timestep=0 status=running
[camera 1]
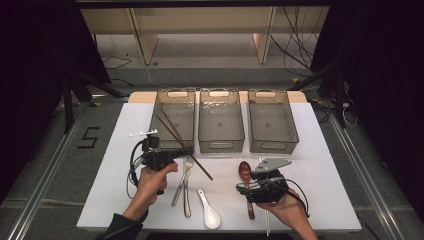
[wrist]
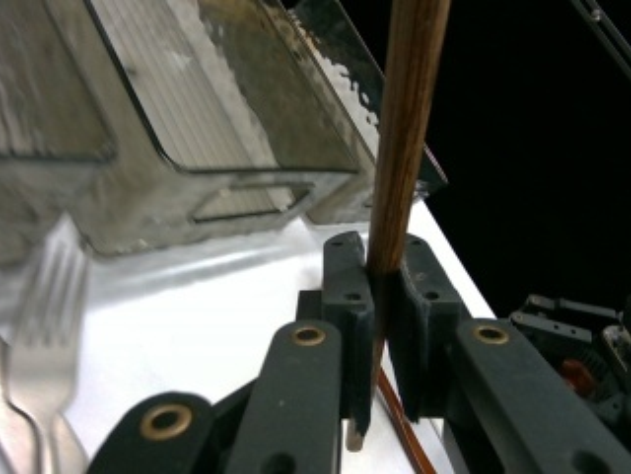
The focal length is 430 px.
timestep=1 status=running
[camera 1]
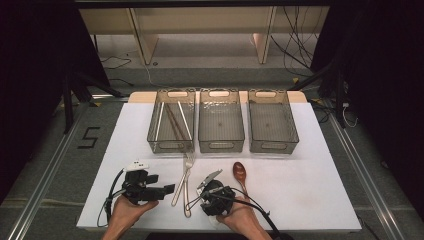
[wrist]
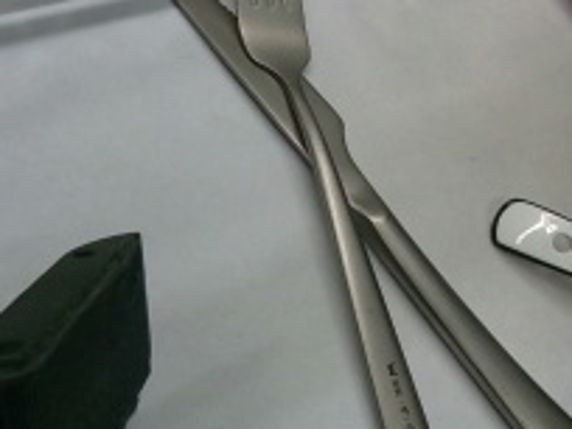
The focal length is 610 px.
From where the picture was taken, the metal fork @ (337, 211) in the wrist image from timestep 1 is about 17 cm away.
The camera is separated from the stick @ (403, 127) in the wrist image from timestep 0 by 7 cm.
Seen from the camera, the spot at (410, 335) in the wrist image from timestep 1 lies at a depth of 17 cm.
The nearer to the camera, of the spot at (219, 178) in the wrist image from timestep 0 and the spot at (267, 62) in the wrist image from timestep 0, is the spot at (219, 178) in the wrist image from timestep 0.
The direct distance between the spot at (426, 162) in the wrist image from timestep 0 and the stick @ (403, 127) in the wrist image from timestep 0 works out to 38 cm.
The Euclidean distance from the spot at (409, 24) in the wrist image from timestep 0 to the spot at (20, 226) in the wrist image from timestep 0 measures 15 cm.
